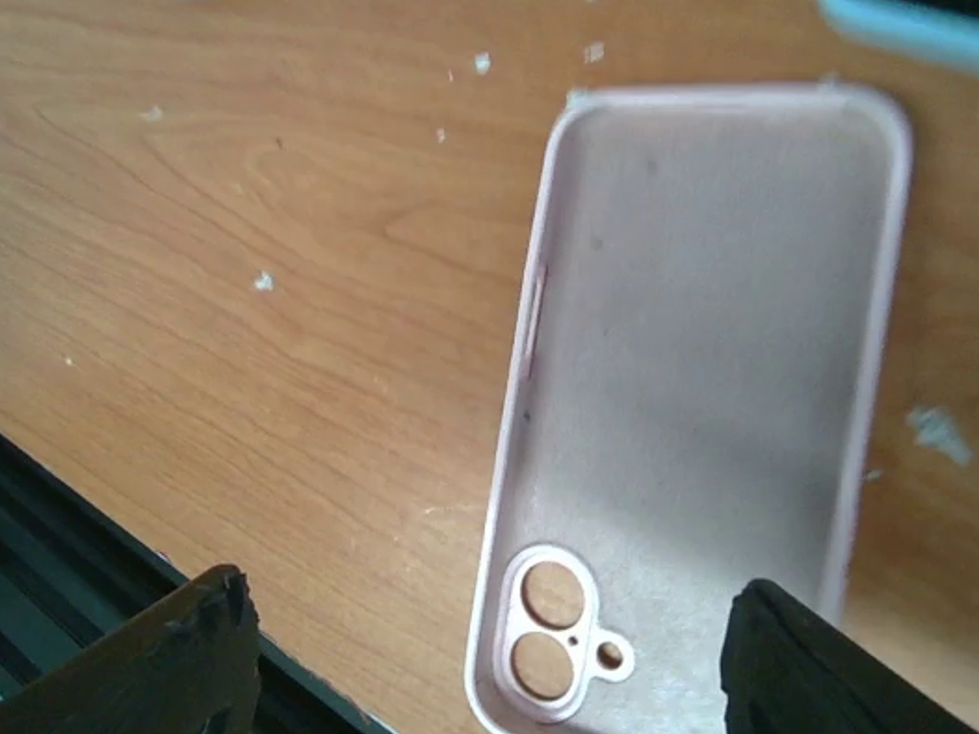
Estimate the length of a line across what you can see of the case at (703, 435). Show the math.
Real size: about 7.8 cm
Edges: (505, 404), (861, 461)
Apparent size = sqrt((861 - 505)^2 + (461 - 404)^2) = 361 px
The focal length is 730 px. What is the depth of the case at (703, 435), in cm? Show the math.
Distance from the camera = focal length * real size / apparent size = 730 * 7.8 / 361 = 15.8 cm
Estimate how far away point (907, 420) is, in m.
0.145
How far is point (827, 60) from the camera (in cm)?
15.5
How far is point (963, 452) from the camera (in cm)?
14.0
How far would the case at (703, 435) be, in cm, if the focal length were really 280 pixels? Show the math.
Distance from the camera = focal length * real size / apparent size = 280 * 7.8 / 361 = 6.0 cm
